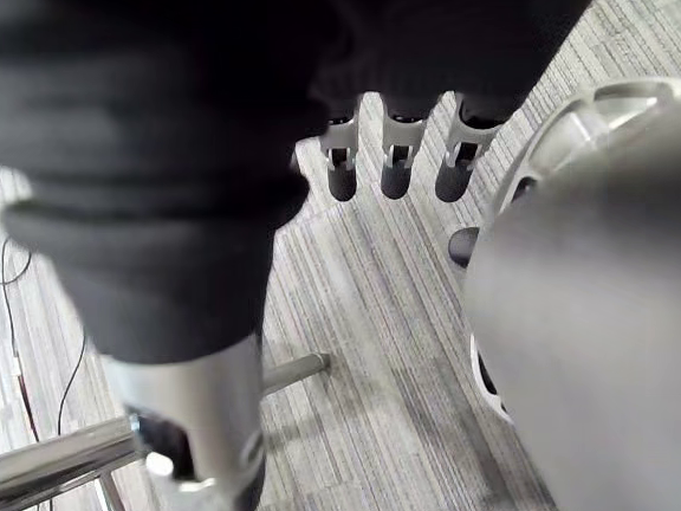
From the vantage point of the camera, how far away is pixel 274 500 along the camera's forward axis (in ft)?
2.070

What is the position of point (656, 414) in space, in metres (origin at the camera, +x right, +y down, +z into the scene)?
(0.076, 0.038, 0.085)

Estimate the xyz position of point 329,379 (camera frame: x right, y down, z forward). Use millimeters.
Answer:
(-20, 220, 625)

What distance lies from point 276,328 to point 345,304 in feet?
0.478

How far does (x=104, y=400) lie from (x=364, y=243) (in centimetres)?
66.4

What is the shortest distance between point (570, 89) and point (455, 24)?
2.039ft

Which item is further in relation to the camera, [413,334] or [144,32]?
[413,334]

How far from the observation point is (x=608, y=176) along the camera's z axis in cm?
10.9

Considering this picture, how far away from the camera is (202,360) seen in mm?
74

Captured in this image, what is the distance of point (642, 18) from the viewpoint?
0.527 metres

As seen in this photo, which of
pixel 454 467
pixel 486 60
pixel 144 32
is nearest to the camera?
pixel 144 32

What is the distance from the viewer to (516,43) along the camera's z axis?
70 mm

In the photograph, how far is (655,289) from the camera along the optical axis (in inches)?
3.46

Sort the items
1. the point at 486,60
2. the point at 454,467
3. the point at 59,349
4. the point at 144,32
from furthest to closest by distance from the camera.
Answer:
the point at 59,349 → the point at 454,467 → the point at 486,60 → the point at 144,32

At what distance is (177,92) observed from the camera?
0.152ft

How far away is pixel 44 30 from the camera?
40mm

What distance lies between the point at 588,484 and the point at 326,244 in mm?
559

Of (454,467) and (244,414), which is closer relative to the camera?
(244,414)

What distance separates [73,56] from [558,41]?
84 mm

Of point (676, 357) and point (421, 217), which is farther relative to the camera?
point (421, 217)

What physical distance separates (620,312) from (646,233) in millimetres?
21

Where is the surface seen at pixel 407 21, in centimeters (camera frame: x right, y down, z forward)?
(1.1, -3.8, 6.1)

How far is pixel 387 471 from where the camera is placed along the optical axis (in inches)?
22.69
